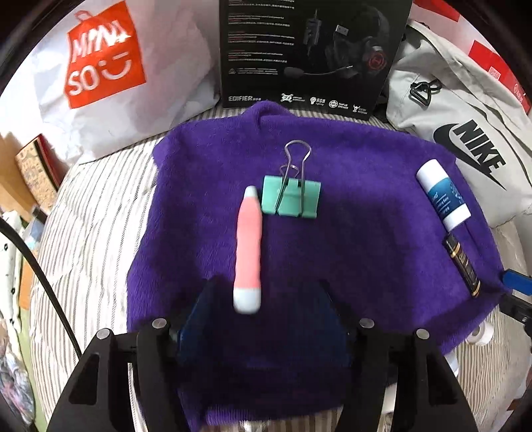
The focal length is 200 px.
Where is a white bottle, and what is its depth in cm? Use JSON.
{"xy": [433, 173], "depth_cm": 15.5}
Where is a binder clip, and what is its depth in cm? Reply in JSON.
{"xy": [287, 195], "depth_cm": 14.5}
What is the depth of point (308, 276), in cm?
13.2
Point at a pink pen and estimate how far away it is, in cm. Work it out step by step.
Pixel: (246, 291)
Edge pixels: (236, 249), (260, 250)
Size in pixels = sqrt((260 - 236)^2 + (250 - 249)^2) = 24 px
Physical size: about 1.5 cm
Depth = focal length * physical size / size in pixels = 200 * 1.5 / 24 = 12.5 cm
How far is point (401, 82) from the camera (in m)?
0.176
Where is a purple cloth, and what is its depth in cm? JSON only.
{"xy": [374, 240], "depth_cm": 14.7}
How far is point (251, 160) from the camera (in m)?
0.170
